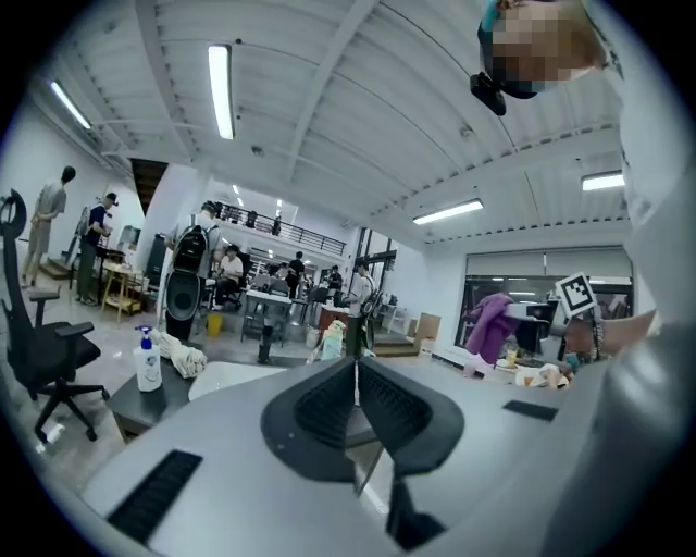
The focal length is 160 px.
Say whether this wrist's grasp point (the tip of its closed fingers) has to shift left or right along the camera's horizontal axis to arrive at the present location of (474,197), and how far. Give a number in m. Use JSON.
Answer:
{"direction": "right", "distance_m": 1.831}

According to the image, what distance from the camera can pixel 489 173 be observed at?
139.5cm

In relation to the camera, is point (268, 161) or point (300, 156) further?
point (268, 161)

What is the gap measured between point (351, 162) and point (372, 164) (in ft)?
0.967

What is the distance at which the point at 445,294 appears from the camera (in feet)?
11.906

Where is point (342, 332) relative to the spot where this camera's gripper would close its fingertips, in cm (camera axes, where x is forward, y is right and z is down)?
(62.6, -4.9, 19.7)

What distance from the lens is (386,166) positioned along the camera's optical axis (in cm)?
200.5

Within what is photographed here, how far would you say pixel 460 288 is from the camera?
11.077 ft

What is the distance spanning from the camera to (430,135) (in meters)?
1.326

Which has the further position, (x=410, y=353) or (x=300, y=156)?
(x=410, y=353)

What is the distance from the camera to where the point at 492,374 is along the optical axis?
208.4 centimetres

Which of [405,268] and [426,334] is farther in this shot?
[405,268]

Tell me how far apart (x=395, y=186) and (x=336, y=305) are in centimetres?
238.7

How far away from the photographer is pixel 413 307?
4229mm

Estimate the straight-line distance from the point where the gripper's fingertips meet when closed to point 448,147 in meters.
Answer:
2.274

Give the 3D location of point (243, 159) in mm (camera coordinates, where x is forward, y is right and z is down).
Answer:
(2112, -1812, -2002)

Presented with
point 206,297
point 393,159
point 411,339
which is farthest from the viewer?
point 411,339

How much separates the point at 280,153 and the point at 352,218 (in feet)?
6.020

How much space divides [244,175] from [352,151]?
6.333ft

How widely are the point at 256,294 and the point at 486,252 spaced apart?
15.338 ft

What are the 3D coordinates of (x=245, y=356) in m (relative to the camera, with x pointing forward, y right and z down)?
(1.789, -1.360, 1.008)

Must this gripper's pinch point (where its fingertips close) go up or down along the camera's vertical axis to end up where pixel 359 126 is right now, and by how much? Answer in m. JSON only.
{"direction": "up", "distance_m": 1.737}

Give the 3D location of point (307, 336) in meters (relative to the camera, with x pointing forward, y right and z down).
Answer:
(2.793, -0.780, 1.048)

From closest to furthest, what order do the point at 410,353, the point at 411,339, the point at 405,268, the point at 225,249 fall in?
the point at 225,249 → the point at 410,353 → the point at 411,339 → the point at 405,268

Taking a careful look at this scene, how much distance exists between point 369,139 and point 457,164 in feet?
3.704

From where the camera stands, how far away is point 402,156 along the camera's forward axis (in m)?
1.743

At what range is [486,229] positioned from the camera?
274.2cm
